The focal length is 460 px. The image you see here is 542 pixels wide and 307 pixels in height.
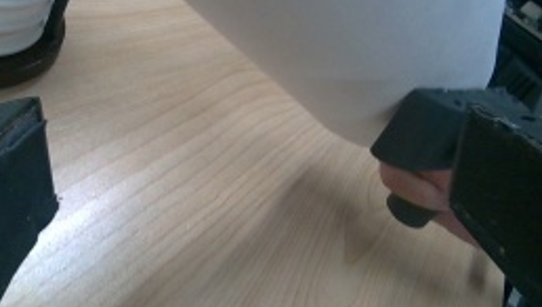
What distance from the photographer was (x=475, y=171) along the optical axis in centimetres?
8.3

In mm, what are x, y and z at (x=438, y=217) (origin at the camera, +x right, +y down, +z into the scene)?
(84, 32, 243)

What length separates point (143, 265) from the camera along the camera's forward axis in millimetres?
192

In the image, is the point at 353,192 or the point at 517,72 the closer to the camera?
the point at 517,72

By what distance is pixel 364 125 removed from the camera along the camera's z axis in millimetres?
133

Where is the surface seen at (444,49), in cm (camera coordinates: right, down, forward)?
(3.9, -2.4, 10.8)

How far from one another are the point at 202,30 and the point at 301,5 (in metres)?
0.27

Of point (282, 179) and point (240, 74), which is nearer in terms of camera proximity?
point (282, 179)

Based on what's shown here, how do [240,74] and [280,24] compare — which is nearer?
[280,24]

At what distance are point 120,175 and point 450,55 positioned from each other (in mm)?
157

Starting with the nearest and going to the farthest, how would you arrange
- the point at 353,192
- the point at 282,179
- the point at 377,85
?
1. the point at 377,85
2. the point at 282,179
3. the point at 353,192

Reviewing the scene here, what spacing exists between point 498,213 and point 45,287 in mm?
152

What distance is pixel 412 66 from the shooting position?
0.11 m

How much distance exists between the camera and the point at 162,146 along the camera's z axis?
0.791 feet

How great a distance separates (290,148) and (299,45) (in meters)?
0.21

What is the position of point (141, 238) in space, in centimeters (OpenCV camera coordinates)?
(-5.7, 3.8, 19.9)

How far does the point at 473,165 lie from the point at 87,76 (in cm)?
21.5

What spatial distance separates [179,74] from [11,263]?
225mm

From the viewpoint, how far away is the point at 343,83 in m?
0.11

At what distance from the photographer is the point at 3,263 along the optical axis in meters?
0.07

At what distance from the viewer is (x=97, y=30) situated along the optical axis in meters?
0.27

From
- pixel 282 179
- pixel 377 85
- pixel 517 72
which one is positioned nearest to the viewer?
pixel 377 85

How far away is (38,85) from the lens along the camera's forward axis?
0.22m
